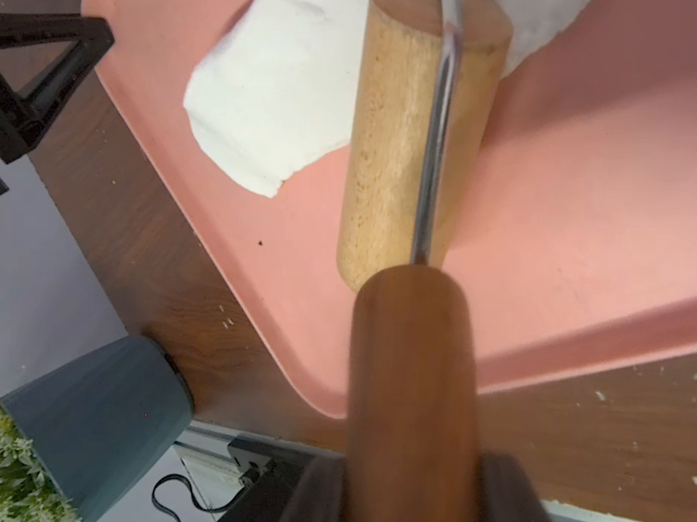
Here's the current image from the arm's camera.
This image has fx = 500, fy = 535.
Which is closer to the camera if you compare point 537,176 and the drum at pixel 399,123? The drum at pixel 399,123.
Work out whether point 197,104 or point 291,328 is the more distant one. Point 291,328.
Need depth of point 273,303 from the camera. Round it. 0.33m.
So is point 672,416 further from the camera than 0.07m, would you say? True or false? True.
